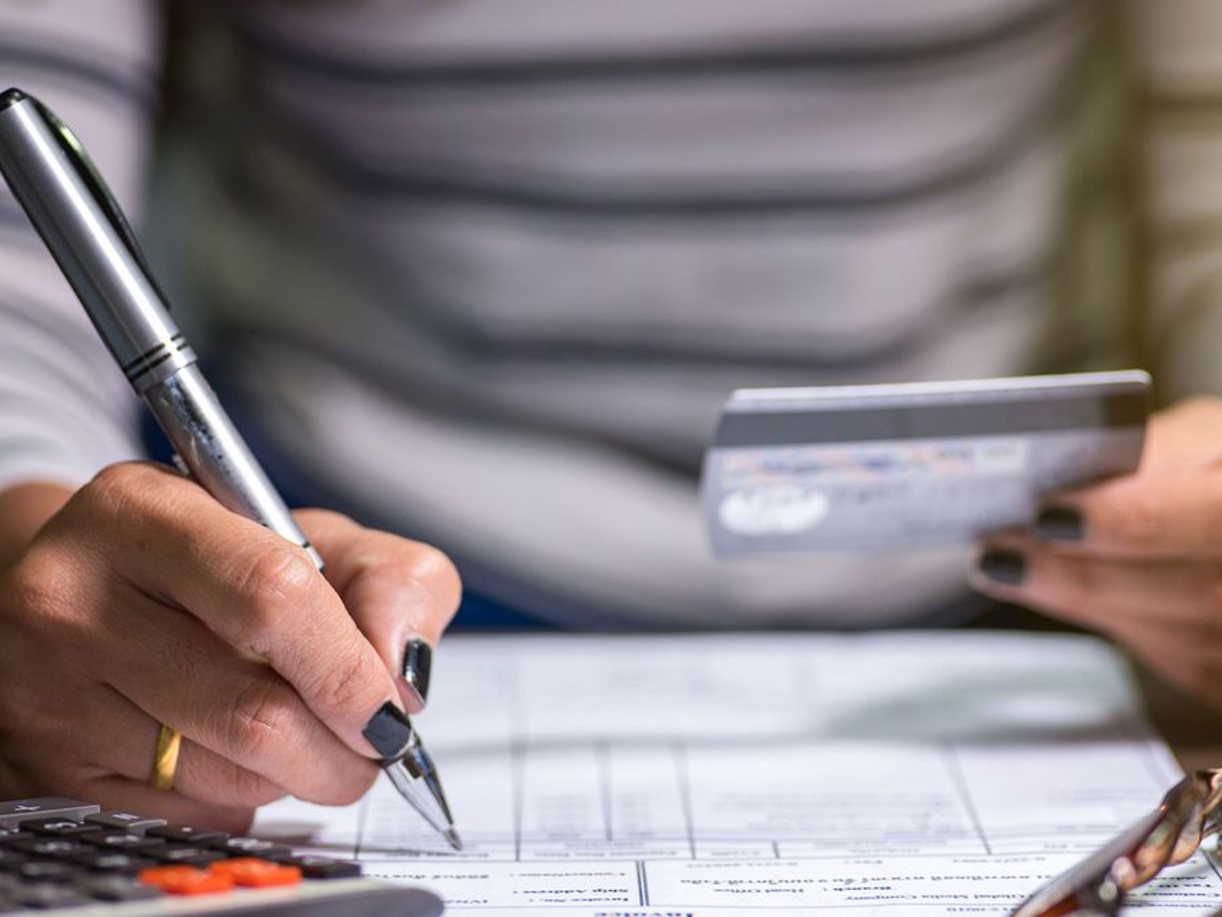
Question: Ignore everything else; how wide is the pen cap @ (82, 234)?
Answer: Approx. 1.3 cm.

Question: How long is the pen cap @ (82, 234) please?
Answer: Approx. 5.5 cm.

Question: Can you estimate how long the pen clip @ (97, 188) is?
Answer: Approx. 4.1 cm.

